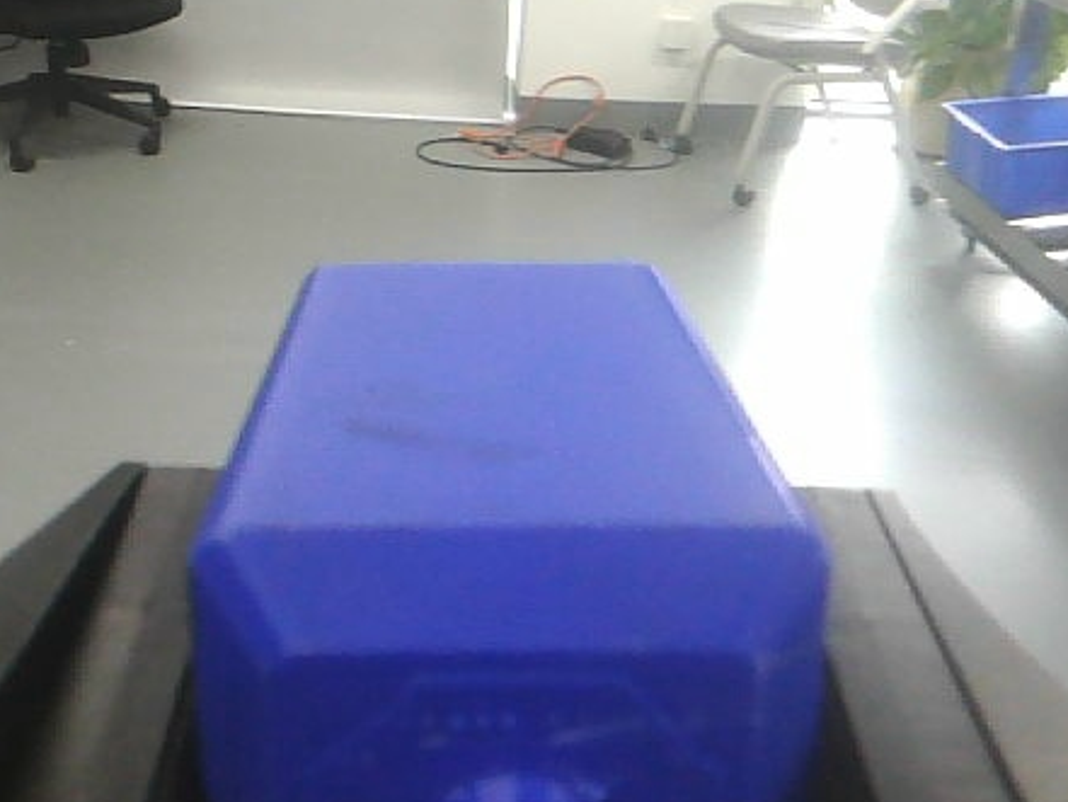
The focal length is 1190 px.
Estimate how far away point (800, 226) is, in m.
2.863
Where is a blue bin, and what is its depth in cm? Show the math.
Pixel: (509, 570)
Opposite edges: (194, 599), (822, 599)
Size in the image = 822 − 194 = 628 px
Physical size ≈ 4.1 cm
Distance = focal length × physical size ÷ size in the image = 1190 × 4.1 ÷ 628 = 7.8 cm
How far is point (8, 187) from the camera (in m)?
2.829
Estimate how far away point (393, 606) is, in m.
0.076
